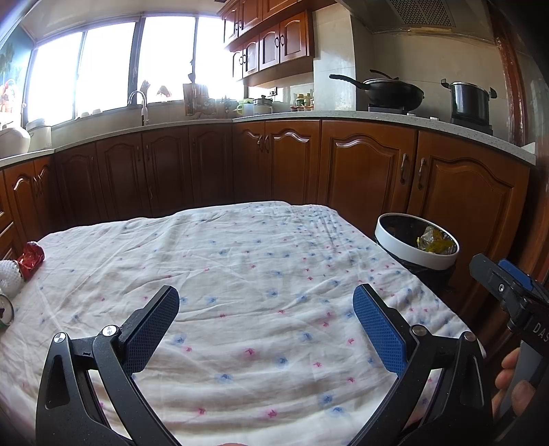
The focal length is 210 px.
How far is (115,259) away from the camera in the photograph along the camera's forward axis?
31.6 centimetres

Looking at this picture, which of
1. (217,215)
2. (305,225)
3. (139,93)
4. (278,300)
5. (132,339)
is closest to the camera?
(132,339)

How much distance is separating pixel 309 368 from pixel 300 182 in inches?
40.40

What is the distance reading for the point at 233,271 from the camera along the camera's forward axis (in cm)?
30.6

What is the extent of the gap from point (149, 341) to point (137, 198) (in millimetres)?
1577

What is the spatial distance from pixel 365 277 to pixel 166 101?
213.0 cm

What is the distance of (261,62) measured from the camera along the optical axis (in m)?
1.456

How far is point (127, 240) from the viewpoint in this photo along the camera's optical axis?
0.379 m

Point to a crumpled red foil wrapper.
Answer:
(32,257)

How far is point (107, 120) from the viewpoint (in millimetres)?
1371

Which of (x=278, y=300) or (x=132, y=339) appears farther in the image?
(x=278, y=300)

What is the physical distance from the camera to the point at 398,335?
61 millimetres

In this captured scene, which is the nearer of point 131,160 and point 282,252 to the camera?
point 282,252

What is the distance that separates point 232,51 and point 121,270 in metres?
2.442

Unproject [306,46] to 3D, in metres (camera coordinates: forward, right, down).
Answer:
(1.031, 0.287, -1.219)

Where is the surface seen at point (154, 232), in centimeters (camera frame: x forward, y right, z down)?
(41.4, -23.6, 1.4)

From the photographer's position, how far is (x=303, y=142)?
100.7 cm

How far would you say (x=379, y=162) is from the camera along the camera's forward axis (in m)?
0.700
